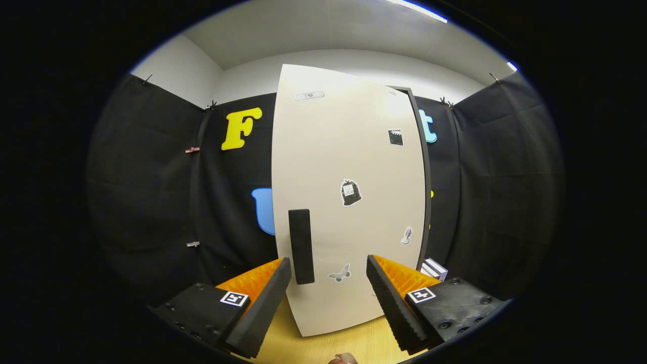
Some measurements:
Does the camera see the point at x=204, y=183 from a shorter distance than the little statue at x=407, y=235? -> nope
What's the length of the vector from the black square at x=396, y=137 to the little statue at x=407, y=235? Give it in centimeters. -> 24.5 centimeters or so.
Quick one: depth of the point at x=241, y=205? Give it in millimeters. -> Approximately 789 millimeters.
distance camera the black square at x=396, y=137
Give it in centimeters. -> I'd estimate 31.3 centimeters.
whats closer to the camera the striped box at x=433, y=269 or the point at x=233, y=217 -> The striped box at x=433, y=269 is in front.
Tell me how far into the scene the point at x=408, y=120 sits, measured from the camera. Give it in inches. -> Roughly 13.2 inches.
